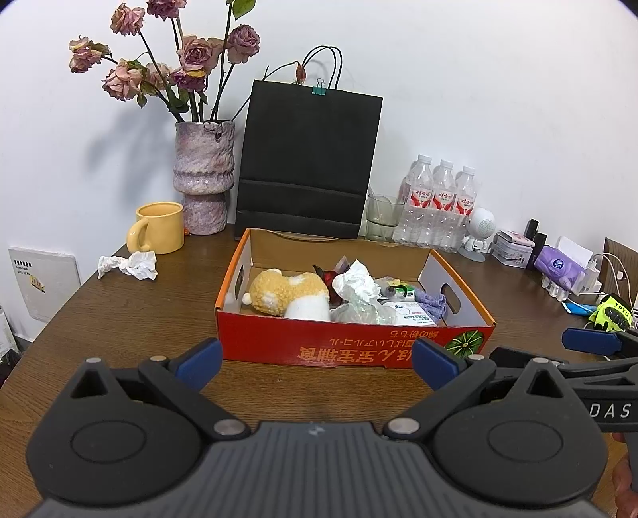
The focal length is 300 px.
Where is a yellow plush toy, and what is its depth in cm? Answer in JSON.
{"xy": [287, 297], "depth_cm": 36.7}
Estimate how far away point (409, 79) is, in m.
0.57
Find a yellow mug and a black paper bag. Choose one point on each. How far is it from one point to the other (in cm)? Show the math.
Yellow mug: at (160, 233), depth ≈ 48.7 cm
Black paper bag: at (307, 159), depth ≈ 54.7 cm
Gap across the image ≈ 30.4 cm
Depth gap = 54.7 - 48.7 = 6.0 cm
Straight-line distance = sqrt(gap across the image^2 + depth gap^2) = sqrt(30.4^2 + 6.0^2) = 31.0 cm
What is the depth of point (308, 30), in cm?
50.6
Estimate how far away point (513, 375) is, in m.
0.08
